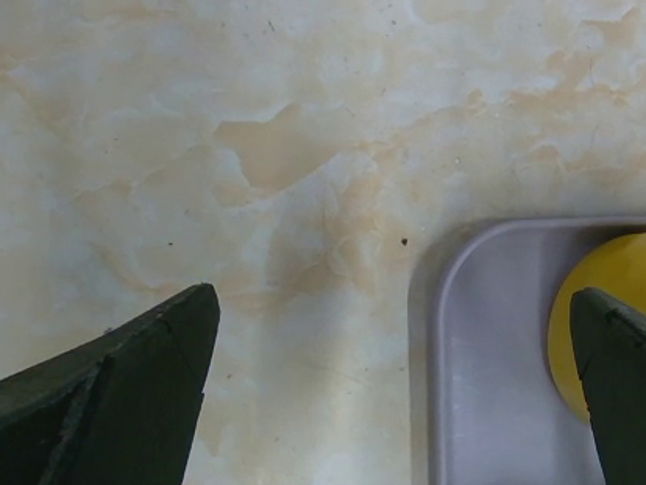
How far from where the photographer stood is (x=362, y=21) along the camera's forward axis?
8.78 inches

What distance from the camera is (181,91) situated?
0.216m

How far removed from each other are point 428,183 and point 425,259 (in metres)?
0.029

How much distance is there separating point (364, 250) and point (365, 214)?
0.013 m

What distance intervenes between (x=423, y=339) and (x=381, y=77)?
0.327 feet

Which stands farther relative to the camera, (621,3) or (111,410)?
(621,3)

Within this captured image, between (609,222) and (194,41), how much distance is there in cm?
17.2

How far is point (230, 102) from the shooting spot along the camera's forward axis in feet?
0.716

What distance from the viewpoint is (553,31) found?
232mm

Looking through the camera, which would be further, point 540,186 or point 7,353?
point 540,186

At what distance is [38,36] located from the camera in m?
0.210

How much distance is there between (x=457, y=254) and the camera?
227mm

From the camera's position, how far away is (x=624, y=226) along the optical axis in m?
0.235

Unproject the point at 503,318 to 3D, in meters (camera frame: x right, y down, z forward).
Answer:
(0.069, 0.029, 0.230)

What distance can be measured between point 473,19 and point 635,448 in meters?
0.175

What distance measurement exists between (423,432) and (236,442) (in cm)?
6.9

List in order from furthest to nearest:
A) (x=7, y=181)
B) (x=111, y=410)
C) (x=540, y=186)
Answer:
(x=540, y=186) → (x=7, y=181) → (x=111, y=410)

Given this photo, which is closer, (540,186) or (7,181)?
(7,181)

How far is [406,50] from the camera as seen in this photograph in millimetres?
225

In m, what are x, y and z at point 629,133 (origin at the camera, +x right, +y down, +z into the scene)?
(0.126, -0.045, 0.238)

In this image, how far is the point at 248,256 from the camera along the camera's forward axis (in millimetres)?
220

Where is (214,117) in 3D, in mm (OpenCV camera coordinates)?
(-38, -44, 218)

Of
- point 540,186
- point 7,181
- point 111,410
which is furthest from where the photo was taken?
point 540,186
